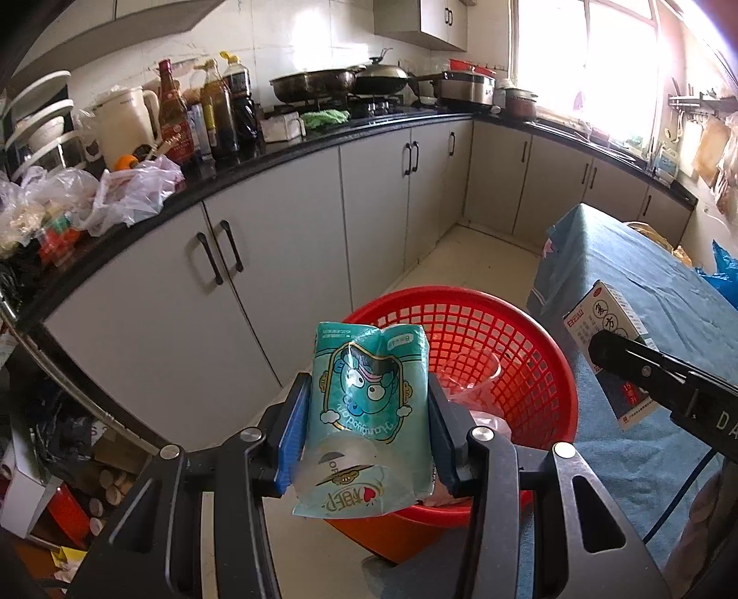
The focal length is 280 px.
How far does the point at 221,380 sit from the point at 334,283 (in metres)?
0.464

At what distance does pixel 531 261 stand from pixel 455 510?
171.1 centimetres

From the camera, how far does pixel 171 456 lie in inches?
2.40

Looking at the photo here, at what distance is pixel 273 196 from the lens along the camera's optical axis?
1.877 feet

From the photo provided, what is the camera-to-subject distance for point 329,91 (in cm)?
72.5

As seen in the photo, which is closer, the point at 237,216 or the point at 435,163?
the point at 237,216

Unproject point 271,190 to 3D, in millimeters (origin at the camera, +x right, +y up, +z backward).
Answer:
(-209, 254, -561)

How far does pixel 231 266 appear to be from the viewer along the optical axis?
56.1cm

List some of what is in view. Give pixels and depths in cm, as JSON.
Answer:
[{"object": "teal snack bag", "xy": [369, 410], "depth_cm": 10.1}, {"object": "red basket", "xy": [521, 341], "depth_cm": 23.4}]

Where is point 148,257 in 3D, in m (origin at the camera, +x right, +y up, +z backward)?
(-0.388, 0.087, -0.388)

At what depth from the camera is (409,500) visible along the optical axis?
8.3 centimetres

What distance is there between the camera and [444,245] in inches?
63.40

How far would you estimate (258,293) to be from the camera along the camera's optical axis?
662mm

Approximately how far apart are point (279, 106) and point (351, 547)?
1436 mm

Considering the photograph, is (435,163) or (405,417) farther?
(435,163)

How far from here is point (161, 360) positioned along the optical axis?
0.484 m

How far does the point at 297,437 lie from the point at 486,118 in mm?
1762
